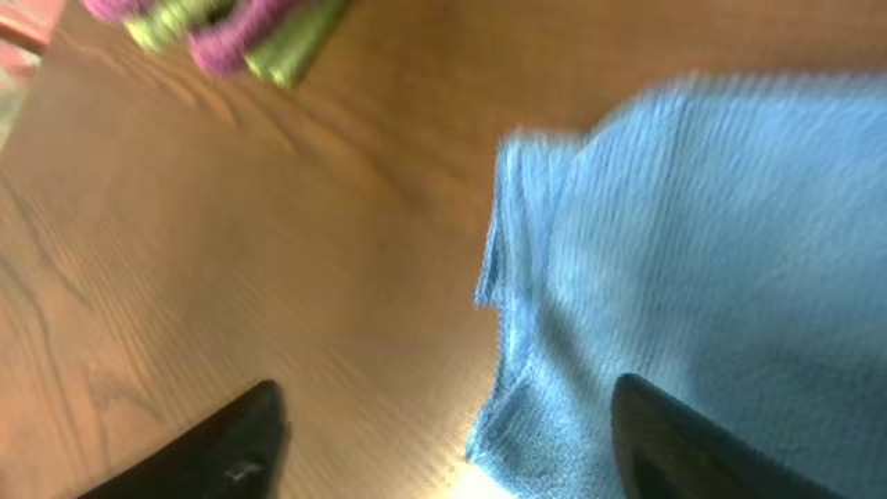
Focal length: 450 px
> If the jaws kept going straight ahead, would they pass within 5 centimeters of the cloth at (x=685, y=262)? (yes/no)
No
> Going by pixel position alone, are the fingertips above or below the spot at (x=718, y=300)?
Below
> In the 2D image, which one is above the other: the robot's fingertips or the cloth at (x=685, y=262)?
The cloth at (x=685, y=262)
